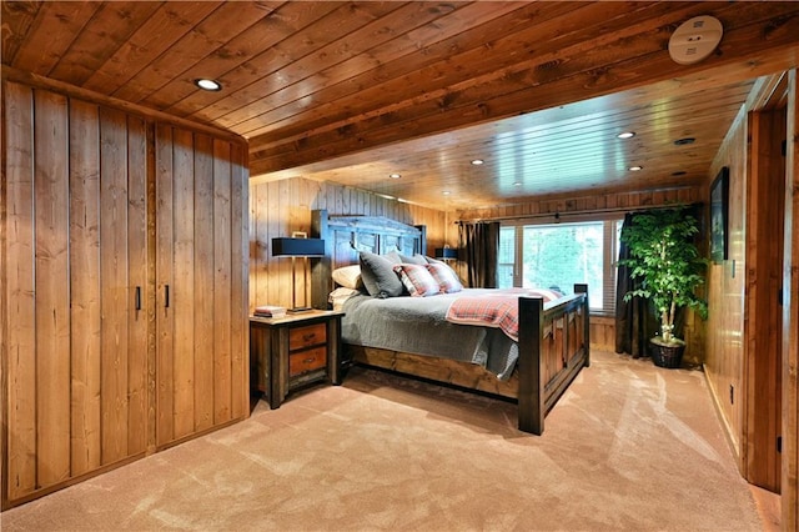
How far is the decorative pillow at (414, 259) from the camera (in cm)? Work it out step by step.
Edges: (399, 257), (425, 261)
Actual span ≈ 32.3 cm
Span in the image = √((425 - 399)² + (261 - 257)²) = 26 px
Focal length ≈ 360 px
Distance = focal length × actual span / span in the image = 360 × 32.3 / 26 = 447.2 cm
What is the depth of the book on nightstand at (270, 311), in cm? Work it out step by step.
Edges: (253, 310), (286, 312)
Actual span ≈ 28.6 cm
Span in the image = √((286 - 253)² + (312 - 310)²) = 33 px
Distance = focal length × actual span / span in the image = 360 × 28.6 / 33 = 312.0 cm
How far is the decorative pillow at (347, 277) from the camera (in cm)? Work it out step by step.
Edges: (331, 277), (361, 277)
Actual span ≈ 32.5 cm
Span in the image = 361 - 331 = 30 px
Distance = focal length × actual span / span in the image = 360 × 32.5 / 30 = 390.0 cm
